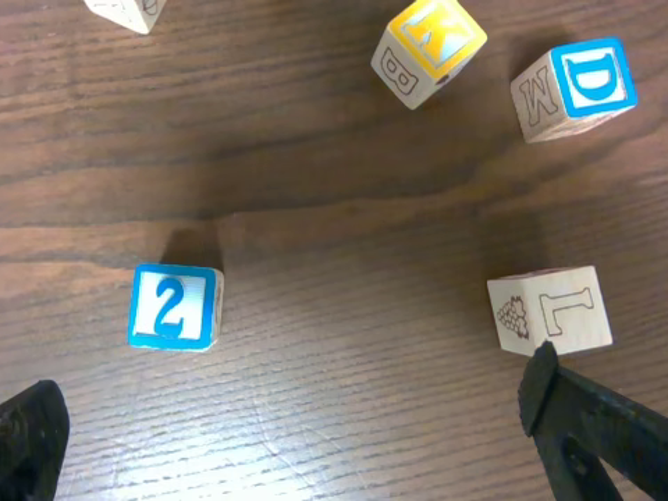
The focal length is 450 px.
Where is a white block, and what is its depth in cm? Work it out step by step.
Position in the image: (547, 305)
Opposite edges: (541, 271), (558, 353)
Apparent size = √((558 - 541)² + (353 - 271)²) = 84 px
True size ≈ 3.1 cm
Distance = focal length · true size / apparent size = 450 · 3.1 / 84 = 16.6 cm
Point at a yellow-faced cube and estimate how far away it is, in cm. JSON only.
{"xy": [433, 36], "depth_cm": 17.9}
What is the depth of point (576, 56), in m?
0.18
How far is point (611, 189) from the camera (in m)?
0.21
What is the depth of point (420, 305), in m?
0.20
